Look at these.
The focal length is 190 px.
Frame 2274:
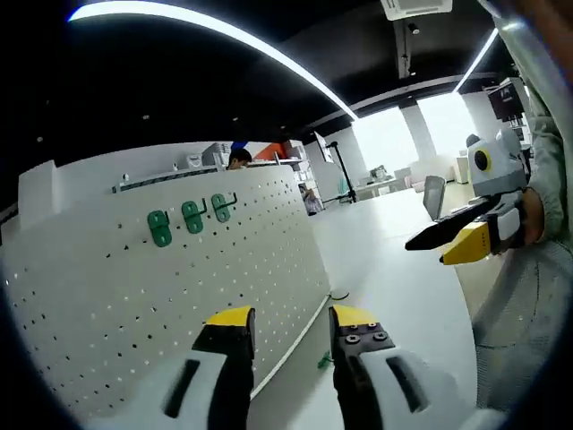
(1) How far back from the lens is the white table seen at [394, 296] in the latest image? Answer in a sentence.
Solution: The distance from the camera to the white table seen at [394, 296] in the latest image comes out to 0.38 metres.
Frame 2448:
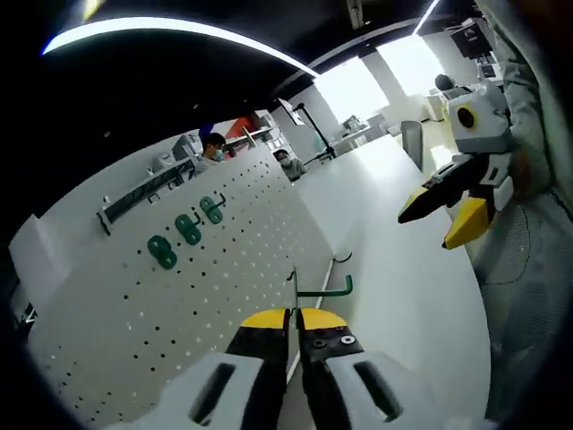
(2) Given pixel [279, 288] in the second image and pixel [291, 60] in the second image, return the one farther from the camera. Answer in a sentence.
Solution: Of pixel [279, 288] in the second image and pixel [291, 60] in the second image, the camera is farther from pixel [291, 60] in the second image.
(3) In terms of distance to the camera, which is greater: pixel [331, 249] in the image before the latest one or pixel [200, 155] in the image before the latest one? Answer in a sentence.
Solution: Measured from the camera, the farther of pixel [331, 249] in the image before the latest one and pixel [200, 155] in the image before the latest one is pixel [200, 155] in the image before the latest one.
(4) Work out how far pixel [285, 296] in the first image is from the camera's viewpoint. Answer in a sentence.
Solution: The camera depth at pixel [285, 296] in the first image is 0.35 metres.
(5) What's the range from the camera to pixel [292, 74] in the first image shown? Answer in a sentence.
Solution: Pixel [292, 74] in the first image shown lies at roughly 2.43 metres from the camera.
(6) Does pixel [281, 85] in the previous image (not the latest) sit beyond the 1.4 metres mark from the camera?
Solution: Yep.
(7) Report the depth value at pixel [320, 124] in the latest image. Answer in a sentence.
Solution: From where the picture was taken, pixel [320, 124] in the latest image is about 4.95 metres away.
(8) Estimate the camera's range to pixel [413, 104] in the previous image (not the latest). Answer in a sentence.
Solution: Pixel [413, 104] in the previous image (not the latest) has a depth from the camera of 3.82 metres.
